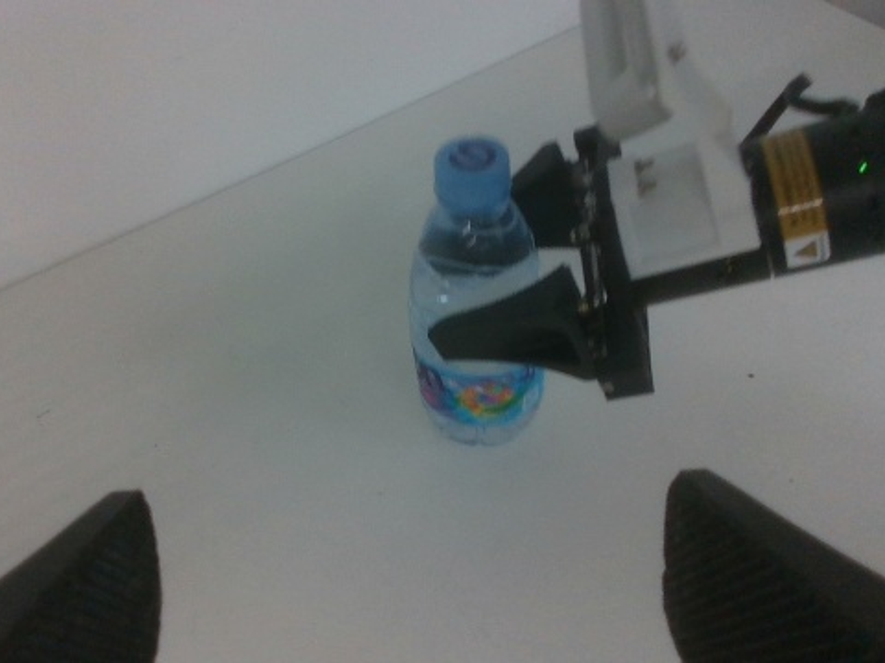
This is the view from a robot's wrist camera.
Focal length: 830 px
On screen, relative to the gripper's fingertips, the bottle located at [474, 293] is higher.
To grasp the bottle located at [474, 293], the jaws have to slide right.
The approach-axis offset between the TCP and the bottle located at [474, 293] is 25.2 cm.
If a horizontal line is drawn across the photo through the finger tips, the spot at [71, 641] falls below it.
